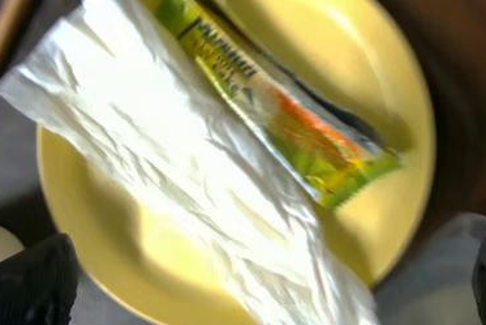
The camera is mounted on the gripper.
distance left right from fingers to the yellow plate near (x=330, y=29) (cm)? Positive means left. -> -2.9
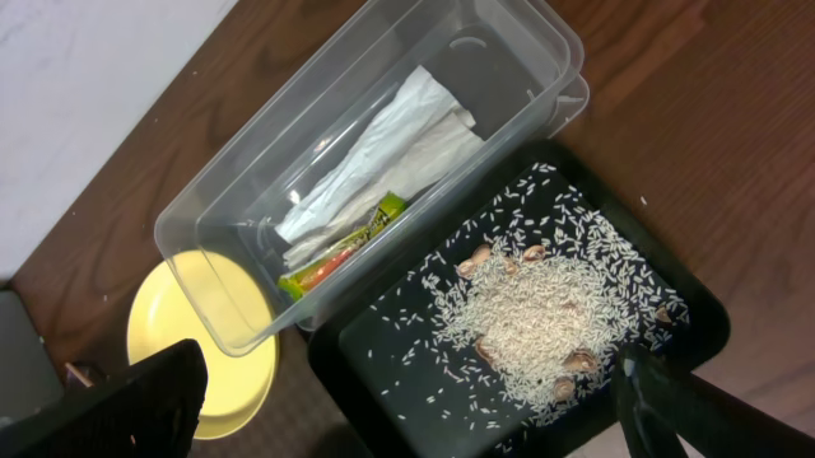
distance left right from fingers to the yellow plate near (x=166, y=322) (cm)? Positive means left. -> 26.0
